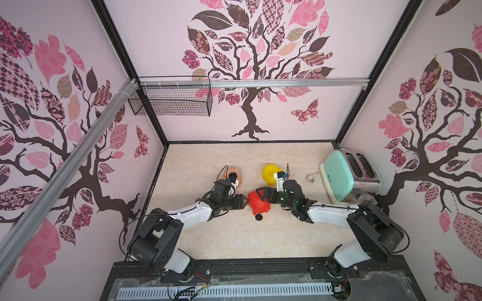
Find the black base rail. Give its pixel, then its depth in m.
(312, 271), 0.744 m
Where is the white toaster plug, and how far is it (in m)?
(311, 177), 1.029 m
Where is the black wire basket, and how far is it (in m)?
(197, 101), 0.832 m
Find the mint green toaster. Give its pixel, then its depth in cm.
(347, 175), 84.8 cm
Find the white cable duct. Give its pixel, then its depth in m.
(278, 289), 0.712 m
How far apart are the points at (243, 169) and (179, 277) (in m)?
0.603
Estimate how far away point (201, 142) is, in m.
1.237
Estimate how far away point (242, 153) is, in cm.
117.2
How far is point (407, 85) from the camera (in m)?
0.758
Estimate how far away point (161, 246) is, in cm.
43.4
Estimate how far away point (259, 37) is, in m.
0.805
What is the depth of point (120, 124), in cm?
82.7
